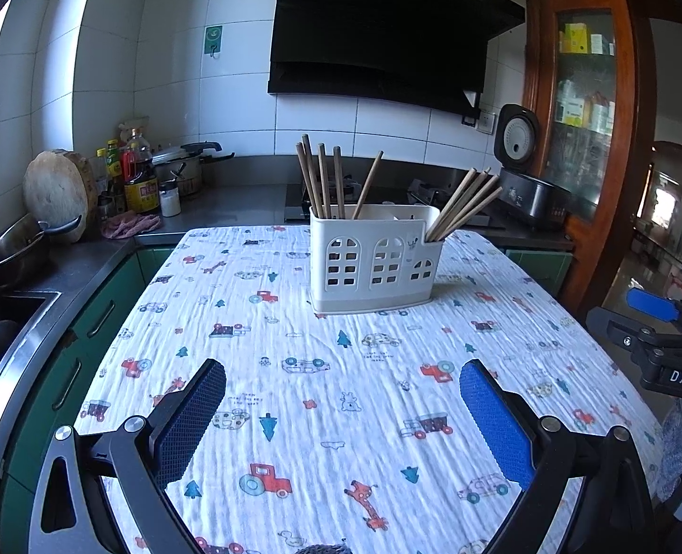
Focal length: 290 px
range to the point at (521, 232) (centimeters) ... 92.5
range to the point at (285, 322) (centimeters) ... 40.4
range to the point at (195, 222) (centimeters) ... 75.0
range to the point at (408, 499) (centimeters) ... 19.7
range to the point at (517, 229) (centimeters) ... 95.1
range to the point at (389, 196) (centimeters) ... 108.5
